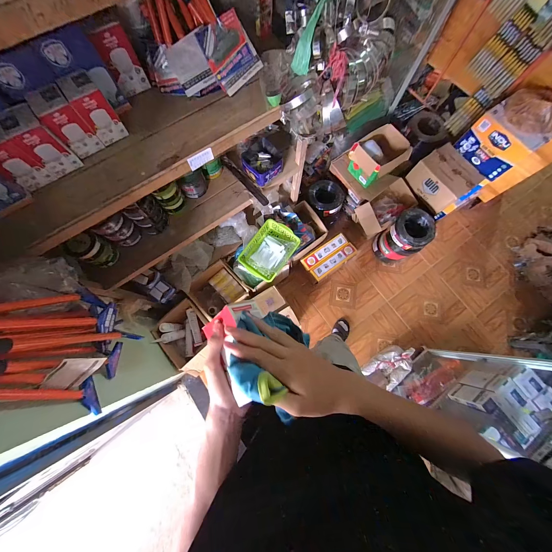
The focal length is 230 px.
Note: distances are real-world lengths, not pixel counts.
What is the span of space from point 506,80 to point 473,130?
8.57 inches

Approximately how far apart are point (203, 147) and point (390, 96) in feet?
4.287

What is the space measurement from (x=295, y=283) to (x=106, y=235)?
98.1cm

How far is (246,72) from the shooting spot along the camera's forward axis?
64.8cm

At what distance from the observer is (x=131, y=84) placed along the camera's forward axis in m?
0.640

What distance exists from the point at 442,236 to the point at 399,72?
1.006 metres

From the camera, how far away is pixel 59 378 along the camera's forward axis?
1.735ft

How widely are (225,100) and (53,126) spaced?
1.382 feet

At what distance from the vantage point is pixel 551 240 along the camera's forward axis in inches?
55.18

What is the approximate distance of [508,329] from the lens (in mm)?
1441

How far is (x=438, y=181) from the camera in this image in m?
1.210

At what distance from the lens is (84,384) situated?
1.957ft

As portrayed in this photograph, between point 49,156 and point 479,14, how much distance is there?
181.2 centimetres

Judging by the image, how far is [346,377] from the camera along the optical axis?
0.330 meters

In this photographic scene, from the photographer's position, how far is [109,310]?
0.673m

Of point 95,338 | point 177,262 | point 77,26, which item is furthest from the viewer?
point 177,262

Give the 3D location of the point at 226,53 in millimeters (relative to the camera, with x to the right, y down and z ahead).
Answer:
(-130, -578, 605)

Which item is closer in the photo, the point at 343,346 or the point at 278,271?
the point at 343,346

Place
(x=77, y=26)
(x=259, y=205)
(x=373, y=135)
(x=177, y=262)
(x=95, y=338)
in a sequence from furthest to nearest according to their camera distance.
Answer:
1. (x=373, y=135)
2. (x=177, y=262)
3. (x=259, y=205)
4. (x=95, y=338)
5. (x=77, y=26)

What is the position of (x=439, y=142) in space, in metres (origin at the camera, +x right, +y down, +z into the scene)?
(0.930, -0.761, 1.324)

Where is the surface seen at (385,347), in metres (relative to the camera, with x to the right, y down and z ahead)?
(0.669, 0.439, 1.422)

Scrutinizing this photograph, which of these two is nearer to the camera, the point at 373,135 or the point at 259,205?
the point at 259,205

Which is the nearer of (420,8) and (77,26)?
(77,26)
